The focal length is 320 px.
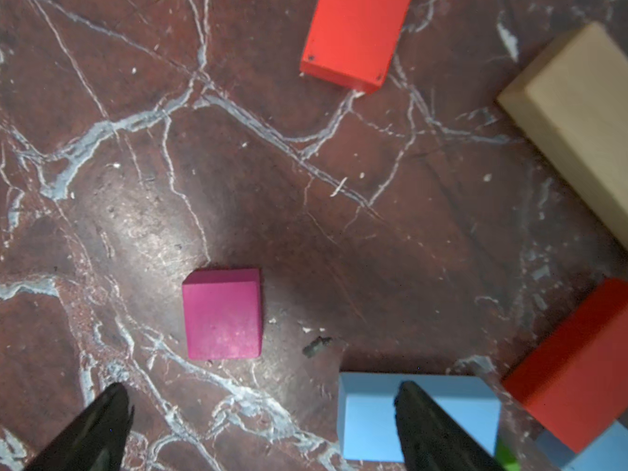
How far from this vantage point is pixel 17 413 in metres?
0.134

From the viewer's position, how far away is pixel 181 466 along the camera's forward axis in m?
0.150

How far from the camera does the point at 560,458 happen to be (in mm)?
155

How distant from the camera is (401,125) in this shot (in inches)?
5.13

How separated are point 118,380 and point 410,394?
126mm

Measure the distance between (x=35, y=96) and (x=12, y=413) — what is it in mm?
139

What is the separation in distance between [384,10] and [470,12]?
0.130 ft

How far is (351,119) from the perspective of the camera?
12.7cm

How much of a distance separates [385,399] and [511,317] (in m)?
0.064

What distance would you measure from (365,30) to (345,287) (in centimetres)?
9.2

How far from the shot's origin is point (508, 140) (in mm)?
137

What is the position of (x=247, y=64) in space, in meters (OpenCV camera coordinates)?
(-0.026, -0.062, 0.118)

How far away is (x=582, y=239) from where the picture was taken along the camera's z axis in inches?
5.88

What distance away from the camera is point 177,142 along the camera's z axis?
0.120 metres

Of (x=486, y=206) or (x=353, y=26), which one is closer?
(x=353, y=26)

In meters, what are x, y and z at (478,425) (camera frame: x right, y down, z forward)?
(0.063, 0.070, 0.143)

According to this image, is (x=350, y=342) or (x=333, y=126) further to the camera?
(x=350, y=342)

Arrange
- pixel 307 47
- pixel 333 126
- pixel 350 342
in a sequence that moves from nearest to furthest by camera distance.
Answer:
pixel 307 47
pixel 333 126
pixel 350 342

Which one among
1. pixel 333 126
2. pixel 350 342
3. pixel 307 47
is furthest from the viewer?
pixel 350 342

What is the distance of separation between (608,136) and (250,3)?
0.134m

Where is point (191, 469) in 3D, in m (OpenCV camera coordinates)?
(-0.060, 0.105, 0.151)

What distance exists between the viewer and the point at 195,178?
0.124 meters

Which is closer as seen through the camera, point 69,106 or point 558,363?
point 69,106
